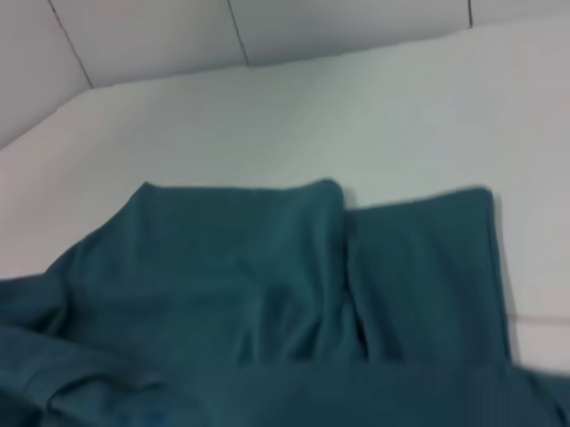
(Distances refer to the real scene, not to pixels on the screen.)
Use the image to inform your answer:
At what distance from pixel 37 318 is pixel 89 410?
0.487 ft

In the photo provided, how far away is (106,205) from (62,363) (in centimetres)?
26.9

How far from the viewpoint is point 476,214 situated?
1.517 ft

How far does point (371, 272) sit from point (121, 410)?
0.21 metres

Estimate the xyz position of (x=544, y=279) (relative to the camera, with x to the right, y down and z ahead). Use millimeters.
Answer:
(180, 45, 385)

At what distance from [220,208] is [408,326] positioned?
0.28m

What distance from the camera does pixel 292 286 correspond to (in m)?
0.45

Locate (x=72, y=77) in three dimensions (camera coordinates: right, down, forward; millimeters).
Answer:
(-448, -285, 1124)

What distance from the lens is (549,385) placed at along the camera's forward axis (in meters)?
0.32

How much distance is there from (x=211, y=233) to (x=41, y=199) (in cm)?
33.3

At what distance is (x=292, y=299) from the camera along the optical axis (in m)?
0.43

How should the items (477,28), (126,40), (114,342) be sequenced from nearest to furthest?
(114,342) < (477,28) < (126,40)

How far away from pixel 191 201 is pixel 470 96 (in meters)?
0.35

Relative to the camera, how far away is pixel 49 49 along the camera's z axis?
1069mm

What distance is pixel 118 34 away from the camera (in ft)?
3.44

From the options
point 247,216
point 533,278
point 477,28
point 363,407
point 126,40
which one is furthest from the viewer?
point 126,40

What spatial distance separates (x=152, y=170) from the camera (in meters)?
0.73

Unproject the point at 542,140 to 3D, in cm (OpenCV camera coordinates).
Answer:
(24.6, -7.3, 53.1)

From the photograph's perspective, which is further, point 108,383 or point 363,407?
point 108,383

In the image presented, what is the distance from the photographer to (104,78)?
113.3 cm

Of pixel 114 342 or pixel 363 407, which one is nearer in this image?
pixel 363 407

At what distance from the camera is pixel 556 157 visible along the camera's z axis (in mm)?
502

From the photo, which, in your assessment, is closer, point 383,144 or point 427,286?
point 427,286
